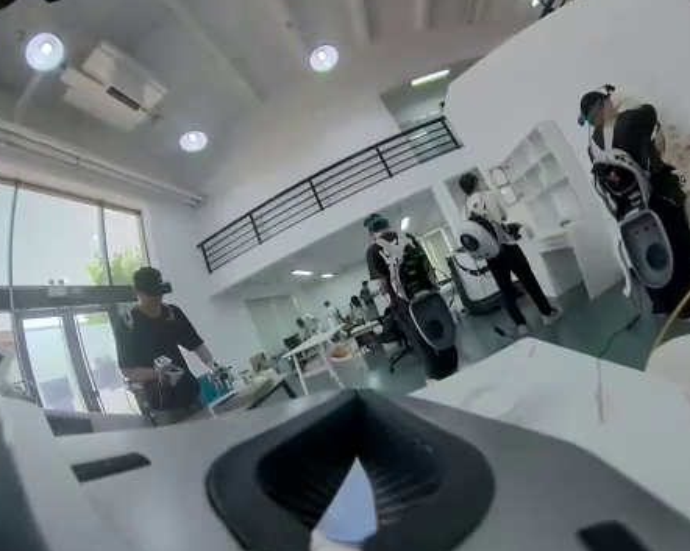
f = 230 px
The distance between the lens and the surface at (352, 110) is 449 centimeters.
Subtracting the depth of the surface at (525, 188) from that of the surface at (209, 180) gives 265 centimeters.
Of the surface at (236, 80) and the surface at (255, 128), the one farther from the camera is the surface at (255, 128).
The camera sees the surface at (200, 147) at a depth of 389 centimeters.
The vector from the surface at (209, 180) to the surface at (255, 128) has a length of 165 centimeters.
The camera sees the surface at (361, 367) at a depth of 352 centimeters.
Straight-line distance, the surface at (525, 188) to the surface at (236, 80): 558 centimeters.
